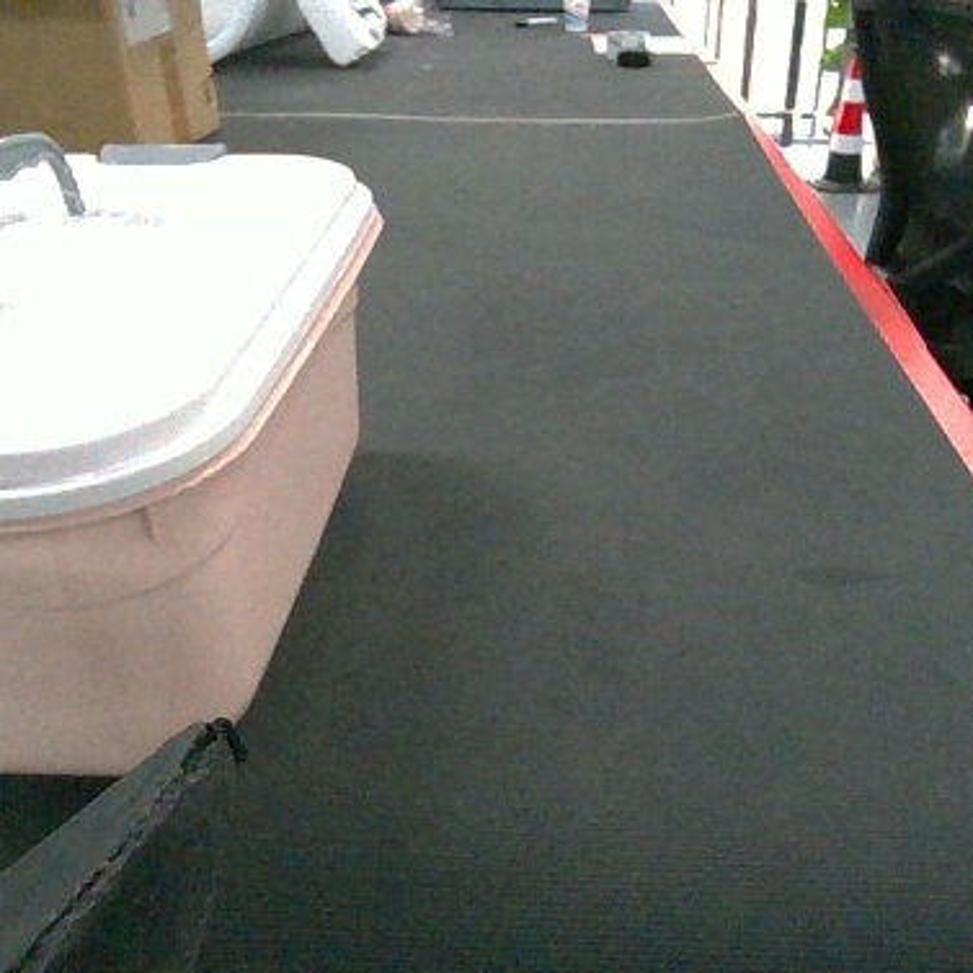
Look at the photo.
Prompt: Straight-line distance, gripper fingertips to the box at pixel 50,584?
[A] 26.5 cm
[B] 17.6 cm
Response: [A] 26.5 cm

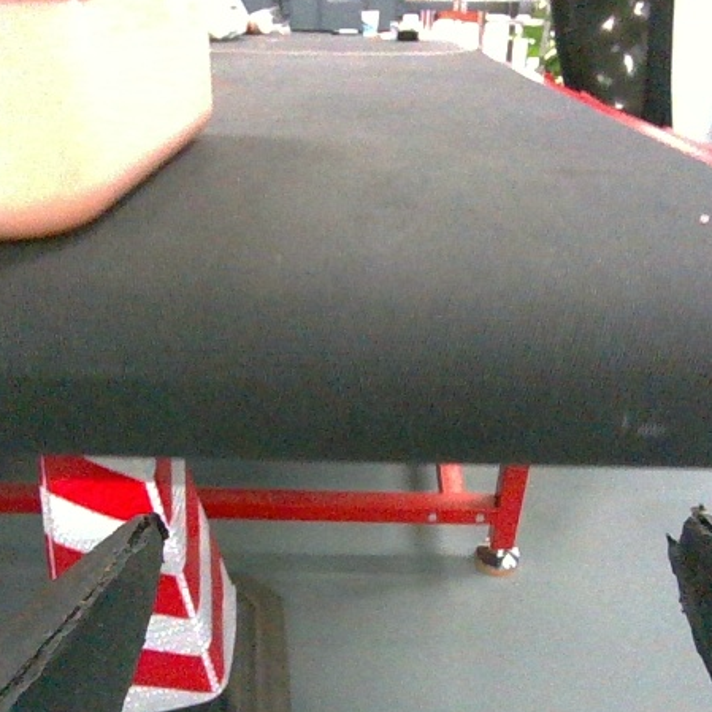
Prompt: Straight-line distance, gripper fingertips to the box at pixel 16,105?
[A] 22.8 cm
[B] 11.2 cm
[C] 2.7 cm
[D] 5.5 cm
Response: [A] 22.8 cm

